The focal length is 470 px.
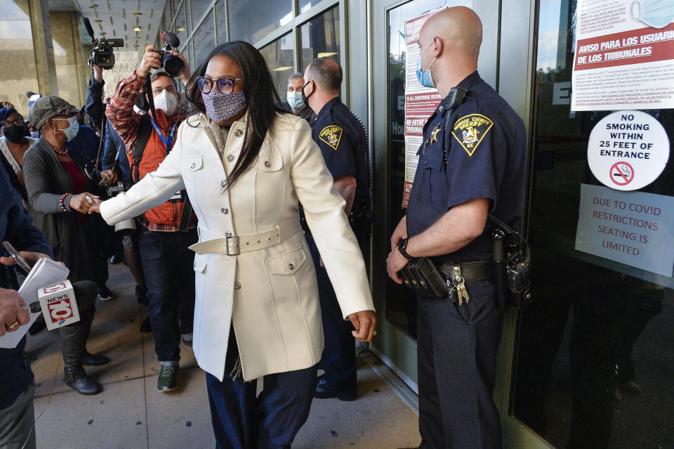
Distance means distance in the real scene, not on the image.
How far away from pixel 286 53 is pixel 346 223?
305 centimetres

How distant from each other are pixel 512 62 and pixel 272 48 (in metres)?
3.18

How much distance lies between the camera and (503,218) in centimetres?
167

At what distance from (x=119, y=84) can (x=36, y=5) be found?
9856mm

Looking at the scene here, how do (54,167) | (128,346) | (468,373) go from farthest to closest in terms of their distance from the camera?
(128,346) → (54,167) → (468,373)

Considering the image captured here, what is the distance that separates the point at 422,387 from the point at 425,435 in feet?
0.76

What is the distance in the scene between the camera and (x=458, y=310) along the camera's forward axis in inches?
66.5

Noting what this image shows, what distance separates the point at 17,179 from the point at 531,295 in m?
3.60

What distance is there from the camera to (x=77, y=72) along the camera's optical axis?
1494 centimetres

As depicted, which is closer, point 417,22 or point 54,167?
point 417,22

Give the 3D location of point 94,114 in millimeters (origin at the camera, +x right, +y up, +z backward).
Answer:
(-1668, 758, -3203)

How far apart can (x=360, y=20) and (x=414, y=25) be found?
53 cm

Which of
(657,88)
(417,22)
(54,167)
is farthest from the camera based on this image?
(54,167)

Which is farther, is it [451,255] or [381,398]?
[381,398]

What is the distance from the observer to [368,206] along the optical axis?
2625 millimetres

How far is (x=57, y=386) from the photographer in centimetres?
296

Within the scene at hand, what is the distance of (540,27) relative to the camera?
169 cm

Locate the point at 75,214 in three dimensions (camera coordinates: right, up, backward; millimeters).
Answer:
(-1665, 63, -2965)

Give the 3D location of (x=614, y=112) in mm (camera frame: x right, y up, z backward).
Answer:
(870, 352, -1460)

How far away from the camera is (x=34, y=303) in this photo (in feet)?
3.65

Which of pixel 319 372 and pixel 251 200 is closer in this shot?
pixel 251 200

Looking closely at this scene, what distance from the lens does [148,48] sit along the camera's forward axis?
7.57 ft

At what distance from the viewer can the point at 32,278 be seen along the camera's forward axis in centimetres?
114
